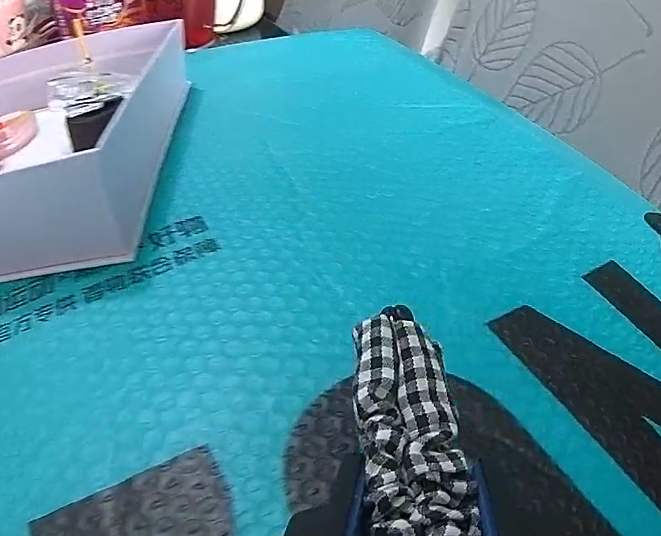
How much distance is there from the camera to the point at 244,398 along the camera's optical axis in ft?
0.543

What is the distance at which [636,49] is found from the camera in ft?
1.206

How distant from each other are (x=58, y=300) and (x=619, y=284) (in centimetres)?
25.6

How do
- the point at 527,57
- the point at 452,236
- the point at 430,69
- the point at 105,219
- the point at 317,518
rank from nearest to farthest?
1. the point at 317,518
2. the point at 105,219
3. the point at 452,236
4. the point at 430,69
5. the point at 527,57

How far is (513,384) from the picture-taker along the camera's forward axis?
168 millimetres

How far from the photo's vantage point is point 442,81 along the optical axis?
0.365 m

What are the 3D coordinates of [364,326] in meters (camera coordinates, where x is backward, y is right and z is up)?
(-0.135, 0.009, -0.016)

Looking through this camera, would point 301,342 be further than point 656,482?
Yes

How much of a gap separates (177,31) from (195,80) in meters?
0.057

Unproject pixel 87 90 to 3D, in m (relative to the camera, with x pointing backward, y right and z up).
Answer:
(-0.282, -0.156, 0.115)

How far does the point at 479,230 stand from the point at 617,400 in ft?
0.346

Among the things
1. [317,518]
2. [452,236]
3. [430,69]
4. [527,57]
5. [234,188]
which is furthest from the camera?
[527,57]

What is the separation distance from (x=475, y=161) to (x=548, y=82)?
0.747 ft

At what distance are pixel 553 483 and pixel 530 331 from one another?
2.64 inches

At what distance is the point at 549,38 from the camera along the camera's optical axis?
0.429m

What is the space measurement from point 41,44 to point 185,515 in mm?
551

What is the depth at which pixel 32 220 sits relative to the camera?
19.9cm

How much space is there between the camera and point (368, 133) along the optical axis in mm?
306

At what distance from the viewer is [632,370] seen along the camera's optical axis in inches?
6.74

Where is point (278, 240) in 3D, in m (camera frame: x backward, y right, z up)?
(-0.229, -0.024, 0.012)

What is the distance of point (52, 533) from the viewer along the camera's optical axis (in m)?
0.126

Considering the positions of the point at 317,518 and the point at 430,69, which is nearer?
the point at 317,518

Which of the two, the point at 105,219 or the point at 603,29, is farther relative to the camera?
the point at 603,29
